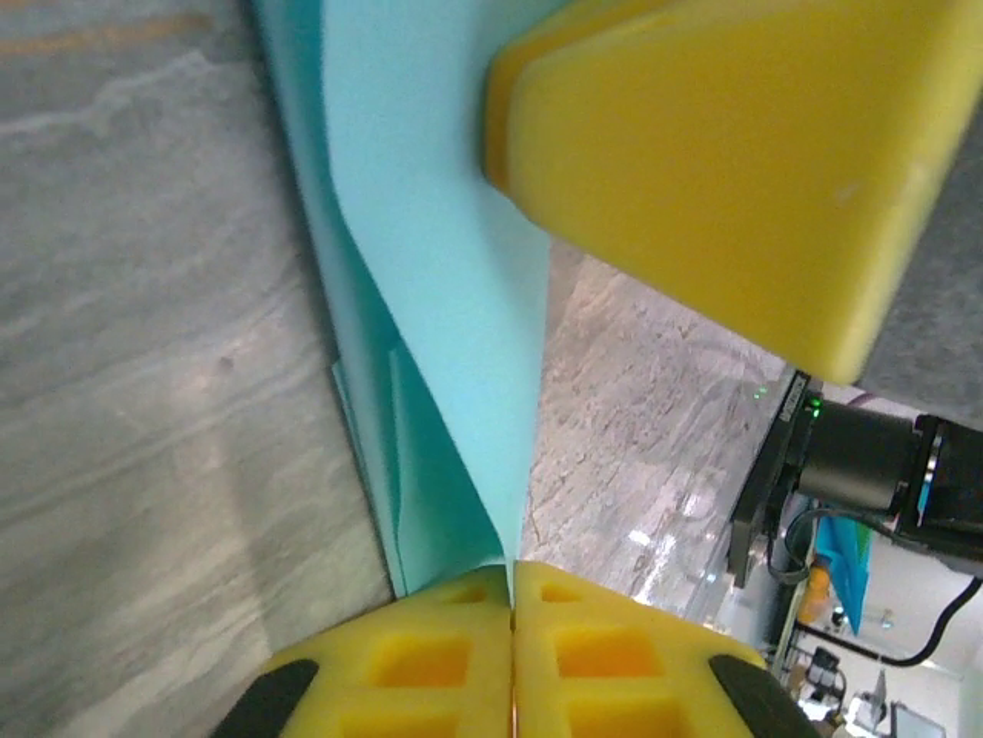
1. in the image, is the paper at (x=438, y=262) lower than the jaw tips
No
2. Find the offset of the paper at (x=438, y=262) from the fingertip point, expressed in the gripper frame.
Left by 8 mm; up by 54 mm; back by 3 mm
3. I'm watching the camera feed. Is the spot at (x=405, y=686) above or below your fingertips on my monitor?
Below
